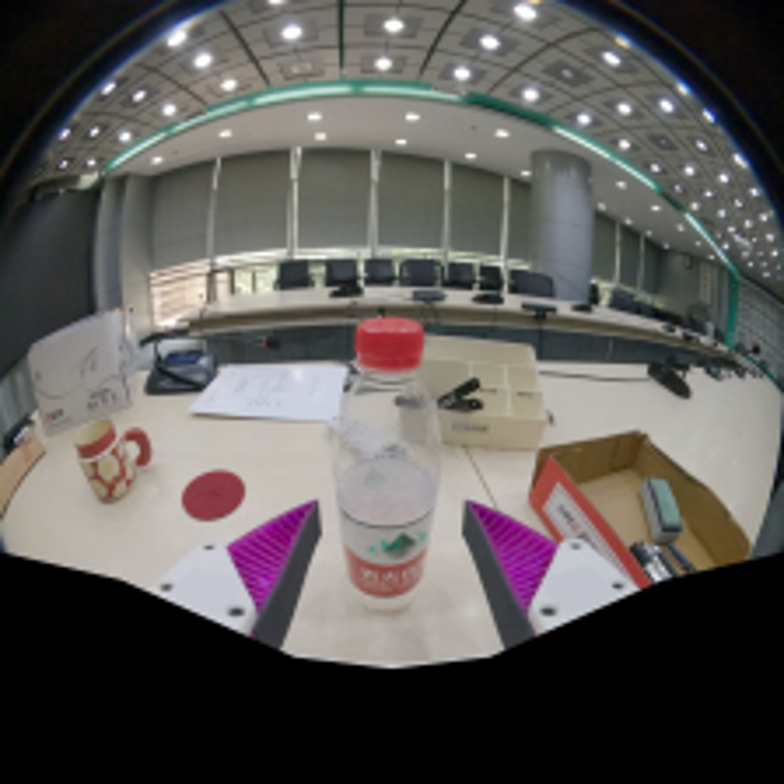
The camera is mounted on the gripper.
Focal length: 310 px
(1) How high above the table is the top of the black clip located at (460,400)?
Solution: 4.0in
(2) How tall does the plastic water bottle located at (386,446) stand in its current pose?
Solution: 8.9in
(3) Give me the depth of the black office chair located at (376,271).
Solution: 180.2in
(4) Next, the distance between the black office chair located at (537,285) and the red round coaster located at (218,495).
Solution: 135.1in
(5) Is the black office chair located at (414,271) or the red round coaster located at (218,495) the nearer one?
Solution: the red round coaster
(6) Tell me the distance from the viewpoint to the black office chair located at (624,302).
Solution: 116.2in
